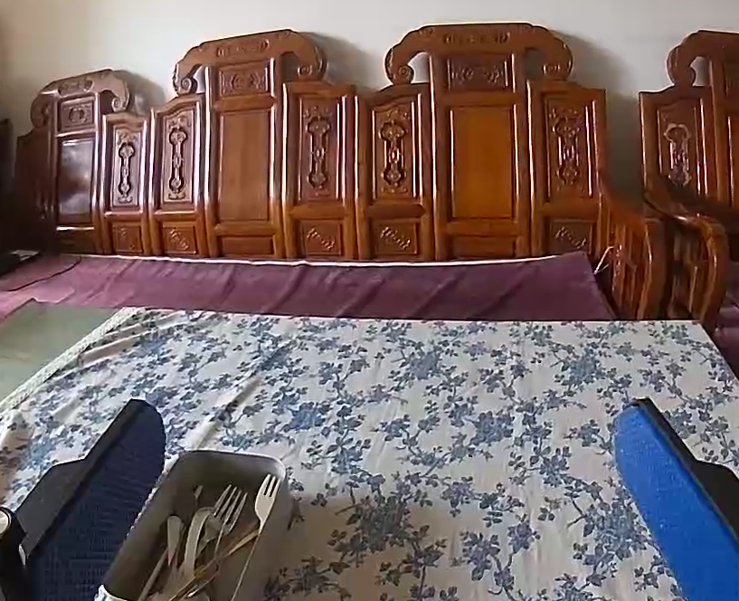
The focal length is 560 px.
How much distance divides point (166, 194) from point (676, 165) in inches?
61.16

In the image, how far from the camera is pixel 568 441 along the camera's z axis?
0.609 metres

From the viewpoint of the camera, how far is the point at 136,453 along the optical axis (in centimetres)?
10.2

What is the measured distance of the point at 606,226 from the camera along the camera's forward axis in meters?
1.340

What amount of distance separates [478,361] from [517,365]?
5.7 cm

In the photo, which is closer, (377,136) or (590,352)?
(590,352)

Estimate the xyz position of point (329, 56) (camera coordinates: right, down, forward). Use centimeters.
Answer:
(-12.3, -71.9, 154.1)

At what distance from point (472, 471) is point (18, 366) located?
0.779 metres

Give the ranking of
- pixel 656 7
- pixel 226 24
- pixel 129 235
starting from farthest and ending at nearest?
pixel 129 235 > pixel 226 24 > pixel 656 7

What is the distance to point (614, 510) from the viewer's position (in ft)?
1.621

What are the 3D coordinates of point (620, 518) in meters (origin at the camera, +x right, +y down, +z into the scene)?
(0.244, 0.220, 0.483)

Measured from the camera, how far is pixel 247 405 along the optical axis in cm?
73.1

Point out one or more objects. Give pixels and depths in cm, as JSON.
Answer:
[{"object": "tin", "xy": [199, 552], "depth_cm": 47.2}]

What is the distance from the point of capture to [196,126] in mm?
1651

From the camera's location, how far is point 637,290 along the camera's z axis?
997 millimetres

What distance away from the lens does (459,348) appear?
0.832 m

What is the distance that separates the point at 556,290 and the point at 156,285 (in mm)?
1054

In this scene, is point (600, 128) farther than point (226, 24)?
No
